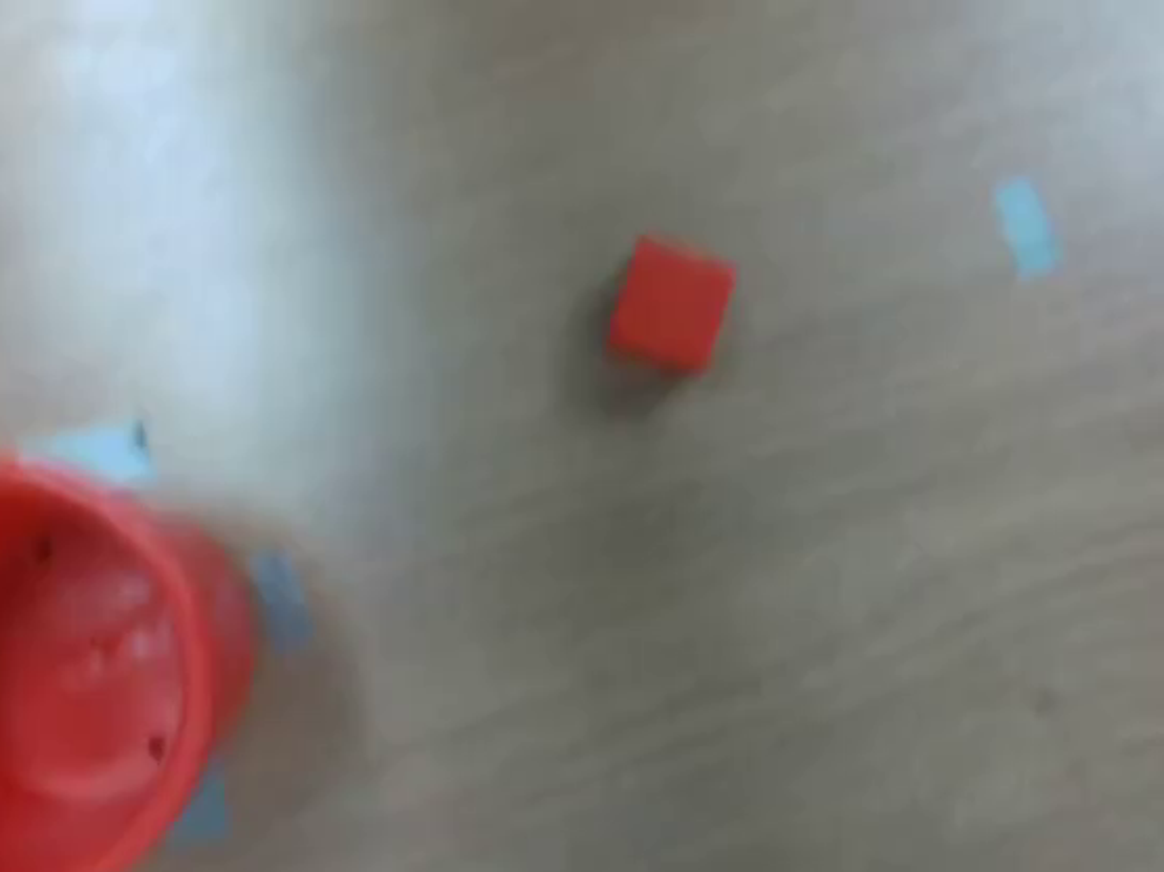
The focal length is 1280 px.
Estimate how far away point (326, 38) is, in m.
0.342
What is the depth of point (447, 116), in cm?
34.1
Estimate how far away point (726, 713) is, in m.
0.340
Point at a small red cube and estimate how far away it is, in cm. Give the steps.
Pixel: (676, 288)
Endpoints: (652, 364), (690, 250)
Size in the image = √((690 − 652)² + (364 − 250)²) = 120 px
Real size ≈ 2.9 cm
Distance from the camera = focal length × real size / size in the image = 1280 × 2.9 / 120 = 30.9 cm
